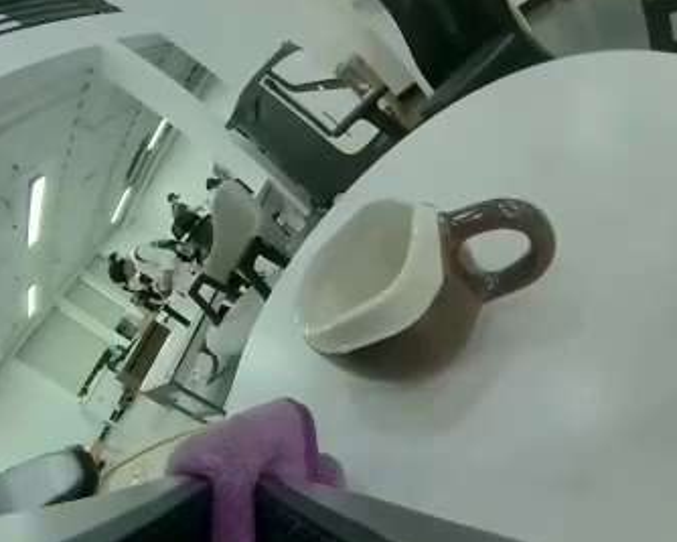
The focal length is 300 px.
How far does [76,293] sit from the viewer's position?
3.838 m

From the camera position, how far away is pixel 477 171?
0.855 feet

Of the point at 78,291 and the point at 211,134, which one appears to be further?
the point at 78,291

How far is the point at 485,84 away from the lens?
1.580 ft

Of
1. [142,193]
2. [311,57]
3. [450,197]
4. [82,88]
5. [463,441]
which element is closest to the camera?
[463,441]

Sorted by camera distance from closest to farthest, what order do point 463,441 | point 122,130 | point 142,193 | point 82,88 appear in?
point 463,441, point 82,88, point 122,130, point 142,193

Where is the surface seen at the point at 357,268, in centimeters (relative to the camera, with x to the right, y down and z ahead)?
(1.1, -0.1, 18.0)

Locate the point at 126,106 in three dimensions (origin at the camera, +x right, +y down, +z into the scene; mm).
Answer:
(-2549, -2296, 3208)

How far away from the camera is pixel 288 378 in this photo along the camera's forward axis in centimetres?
24.9

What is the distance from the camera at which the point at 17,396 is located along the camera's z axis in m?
2.867

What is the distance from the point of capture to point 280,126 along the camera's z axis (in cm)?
190.9

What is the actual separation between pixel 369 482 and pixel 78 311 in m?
5.672

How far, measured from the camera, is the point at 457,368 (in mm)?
158

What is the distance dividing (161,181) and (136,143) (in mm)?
747

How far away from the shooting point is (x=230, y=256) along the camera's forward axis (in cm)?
119.7

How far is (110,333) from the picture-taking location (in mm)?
4093

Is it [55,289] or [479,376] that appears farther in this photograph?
[55,289]

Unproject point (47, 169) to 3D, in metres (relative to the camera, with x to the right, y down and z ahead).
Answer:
(-2.975, -1.281, 2.317)

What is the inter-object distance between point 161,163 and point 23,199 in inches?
94.19

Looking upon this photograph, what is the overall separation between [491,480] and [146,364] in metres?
3.455

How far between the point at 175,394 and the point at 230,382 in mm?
308

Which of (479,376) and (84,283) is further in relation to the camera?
(84,283)

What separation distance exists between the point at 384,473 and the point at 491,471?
5.3cm
